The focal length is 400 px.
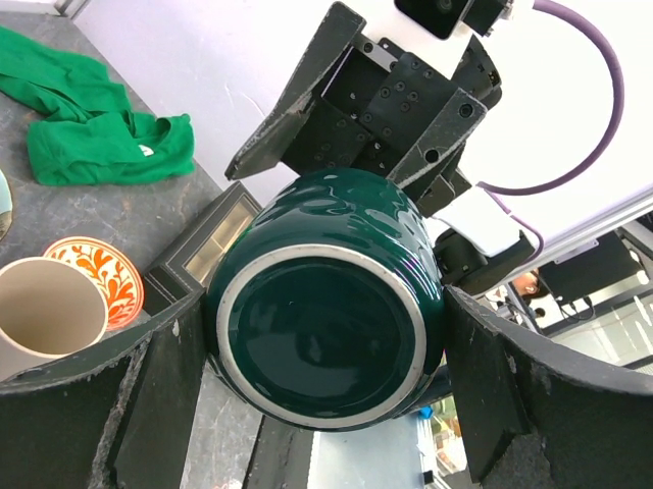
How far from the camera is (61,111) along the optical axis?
557 millimetres

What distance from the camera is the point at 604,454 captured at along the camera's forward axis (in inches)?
2.39

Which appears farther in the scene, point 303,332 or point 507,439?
point 303,332

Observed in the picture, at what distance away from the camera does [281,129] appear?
21.4 cm

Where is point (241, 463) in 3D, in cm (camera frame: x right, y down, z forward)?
(-12.4, 29.7, 54.1)

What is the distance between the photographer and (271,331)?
0.12 metres

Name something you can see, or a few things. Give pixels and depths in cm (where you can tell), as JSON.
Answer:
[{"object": "green cloth", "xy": [92, 132], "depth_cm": 58.3}, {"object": "black compartmented tray", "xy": [215, 246], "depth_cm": 62.6}, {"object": "beige cup", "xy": [46, 306], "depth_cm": 35.9}, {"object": "dark green mug", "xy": [327, 306], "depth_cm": 12.0}, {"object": "red-and-white bowl", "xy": [96, 275]}]

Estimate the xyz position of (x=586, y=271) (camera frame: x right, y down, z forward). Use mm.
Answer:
(673, 68, 1050)

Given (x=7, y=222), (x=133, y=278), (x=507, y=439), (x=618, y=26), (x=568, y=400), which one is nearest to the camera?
(x=568, y=400)

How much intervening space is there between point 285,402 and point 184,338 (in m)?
0.04

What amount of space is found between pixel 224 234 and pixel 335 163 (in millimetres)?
448

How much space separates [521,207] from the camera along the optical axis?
88.2 centimetres

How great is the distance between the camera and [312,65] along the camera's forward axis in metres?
0.22

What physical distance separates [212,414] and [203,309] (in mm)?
478

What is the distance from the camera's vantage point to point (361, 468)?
758 mm

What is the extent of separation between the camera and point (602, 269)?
40.53 inches

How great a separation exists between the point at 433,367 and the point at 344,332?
3.1 cm

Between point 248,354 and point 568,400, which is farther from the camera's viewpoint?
point 248,354
